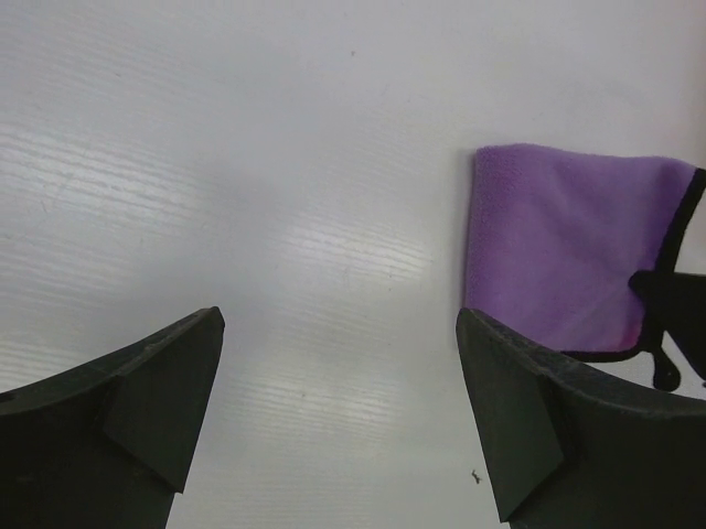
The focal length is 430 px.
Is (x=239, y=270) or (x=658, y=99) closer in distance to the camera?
(x=239, y=270)

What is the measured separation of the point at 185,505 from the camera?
0.228 meters

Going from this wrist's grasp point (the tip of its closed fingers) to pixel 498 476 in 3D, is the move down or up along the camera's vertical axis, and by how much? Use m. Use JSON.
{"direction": "down", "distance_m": 0.038}

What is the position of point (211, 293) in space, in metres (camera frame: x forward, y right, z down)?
(0.230, -0.077, 0.012)

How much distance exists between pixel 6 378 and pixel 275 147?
17.0cm

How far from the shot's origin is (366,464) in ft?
0.896

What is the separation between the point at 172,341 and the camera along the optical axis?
0.112 metres

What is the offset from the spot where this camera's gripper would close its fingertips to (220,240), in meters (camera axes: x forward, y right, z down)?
(0.081, -0.067, -0.032)

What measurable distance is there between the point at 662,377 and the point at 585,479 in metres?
0.392

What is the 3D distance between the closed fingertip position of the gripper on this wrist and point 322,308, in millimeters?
108

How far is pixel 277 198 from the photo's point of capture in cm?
24.2

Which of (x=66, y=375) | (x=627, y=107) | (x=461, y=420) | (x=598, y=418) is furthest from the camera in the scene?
(x=627, y=107)

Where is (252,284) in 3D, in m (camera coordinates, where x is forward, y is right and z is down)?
(0.239, -0.057, 0.008)

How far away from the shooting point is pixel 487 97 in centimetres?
30.1

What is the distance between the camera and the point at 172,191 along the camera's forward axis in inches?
8.65

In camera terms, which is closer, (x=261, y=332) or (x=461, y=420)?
(x=261, y=332)

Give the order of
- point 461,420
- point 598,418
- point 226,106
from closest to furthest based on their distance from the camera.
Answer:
point 598,418, point 226,106, point 461,420

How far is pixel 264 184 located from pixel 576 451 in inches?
8.03

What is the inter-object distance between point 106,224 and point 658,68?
17.78 inches

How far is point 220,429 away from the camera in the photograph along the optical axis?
0.769ft

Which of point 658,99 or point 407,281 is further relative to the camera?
point 658,99

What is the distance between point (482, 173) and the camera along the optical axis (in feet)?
0.938

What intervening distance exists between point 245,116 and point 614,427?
0.735ft

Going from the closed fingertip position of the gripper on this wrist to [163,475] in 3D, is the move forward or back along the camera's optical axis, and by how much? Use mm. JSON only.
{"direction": "back", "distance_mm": 43}

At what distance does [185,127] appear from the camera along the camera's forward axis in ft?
0.725

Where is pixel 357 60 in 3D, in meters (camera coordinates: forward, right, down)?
(0.259, 0.001, -0.127)

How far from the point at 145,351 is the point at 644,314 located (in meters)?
0.325
